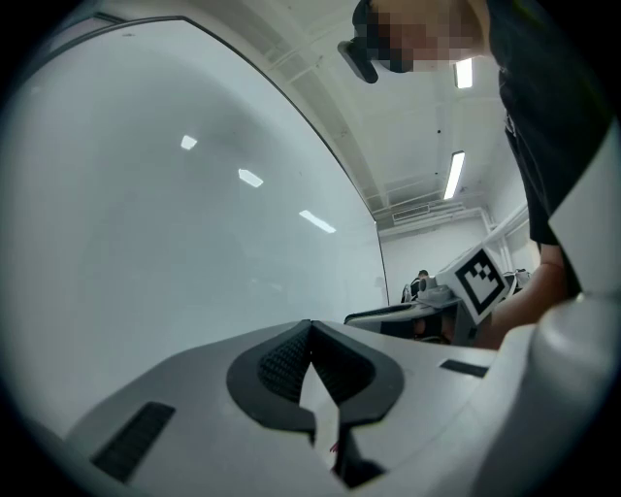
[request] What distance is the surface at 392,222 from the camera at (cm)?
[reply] approximately 376 cm
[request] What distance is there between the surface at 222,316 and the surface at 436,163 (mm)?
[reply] approximately 3762 mm
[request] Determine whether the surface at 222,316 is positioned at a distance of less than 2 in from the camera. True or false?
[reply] false
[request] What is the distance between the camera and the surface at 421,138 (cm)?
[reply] approximately 177 cm
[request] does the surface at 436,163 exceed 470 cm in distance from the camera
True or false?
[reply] false
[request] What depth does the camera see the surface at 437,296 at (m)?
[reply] approximately 0.14 m
